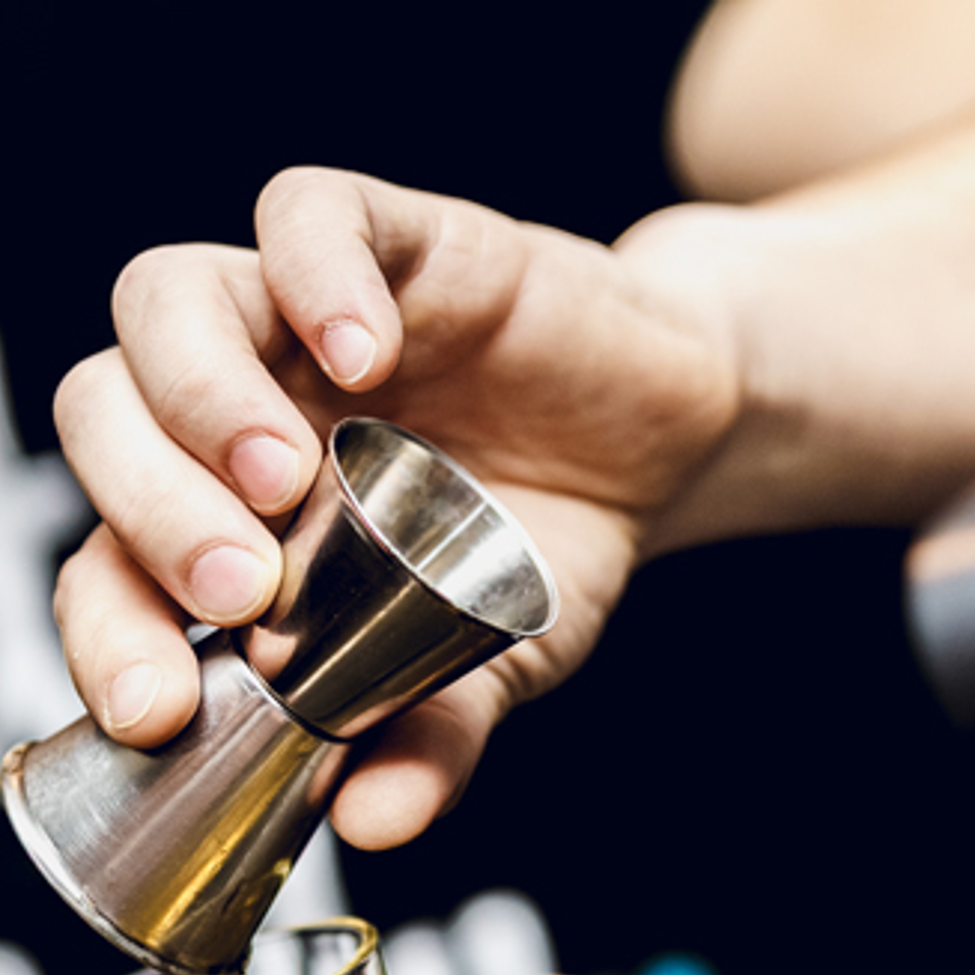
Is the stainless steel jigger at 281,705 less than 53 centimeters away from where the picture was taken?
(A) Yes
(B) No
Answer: (A)
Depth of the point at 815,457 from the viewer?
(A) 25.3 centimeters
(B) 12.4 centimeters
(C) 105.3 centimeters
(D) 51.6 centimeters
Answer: (D)
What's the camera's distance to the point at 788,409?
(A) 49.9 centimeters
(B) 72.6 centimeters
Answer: (A)
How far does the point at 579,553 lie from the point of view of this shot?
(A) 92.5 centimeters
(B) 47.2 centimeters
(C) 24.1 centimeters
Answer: (B)
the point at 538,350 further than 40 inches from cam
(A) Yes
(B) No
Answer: (B)
